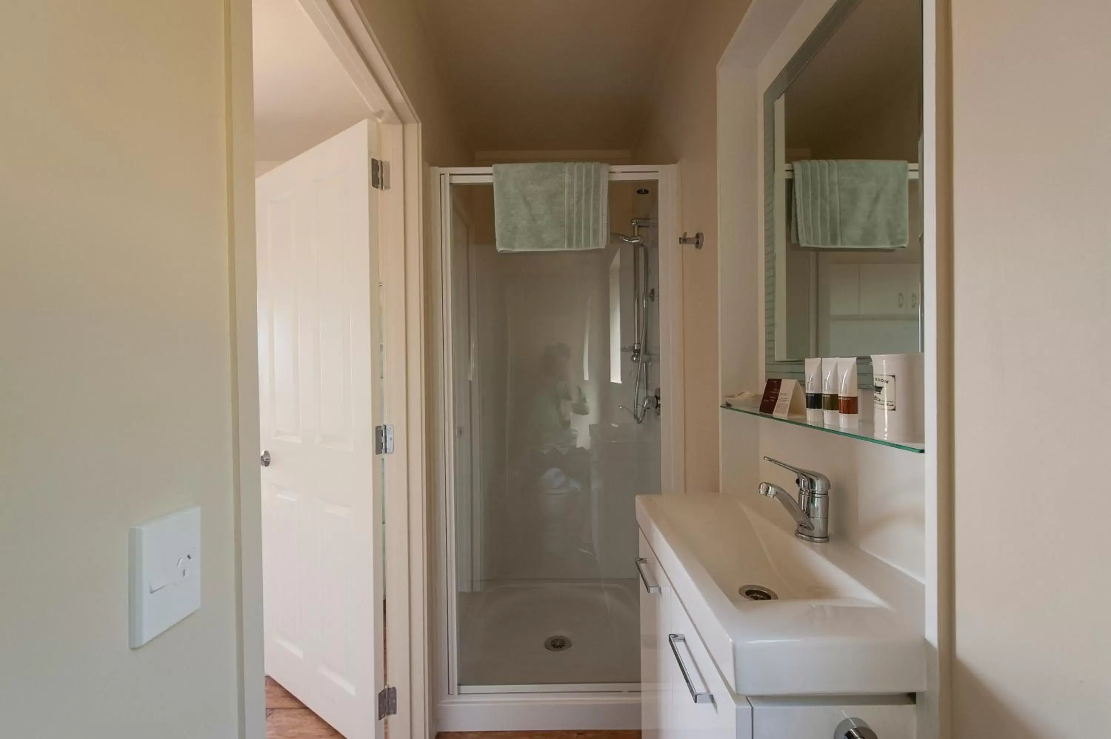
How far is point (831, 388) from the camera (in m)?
0.928
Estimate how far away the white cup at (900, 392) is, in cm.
76.1
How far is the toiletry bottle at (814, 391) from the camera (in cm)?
98.3
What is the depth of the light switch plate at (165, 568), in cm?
51.2
